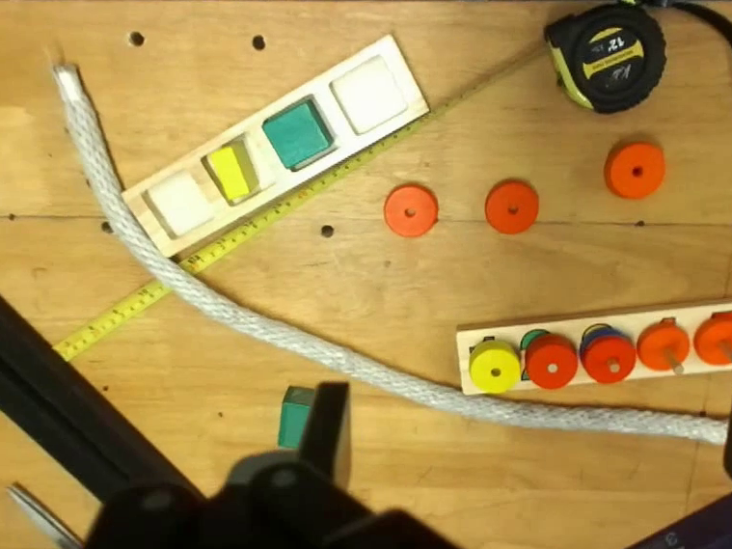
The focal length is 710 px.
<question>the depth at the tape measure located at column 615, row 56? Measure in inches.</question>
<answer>That's 16.6 in.</answer>
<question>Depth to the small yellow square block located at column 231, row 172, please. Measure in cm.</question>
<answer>Its depth is about 46.6 cm.</answer>
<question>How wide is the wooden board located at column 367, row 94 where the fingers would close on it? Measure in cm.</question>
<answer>5.4 cm wide.</answer>
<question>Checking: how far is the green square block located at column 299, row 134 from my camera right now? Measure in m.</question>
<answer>0.458 m, roughly.</answer>
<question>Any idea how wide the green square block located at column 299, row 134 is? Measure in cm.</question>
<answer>Looks like 3.8 cm.</answer>
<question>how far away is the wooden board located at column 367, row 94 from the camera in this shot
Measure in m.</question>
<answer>Close to 0.463 m.</answer>
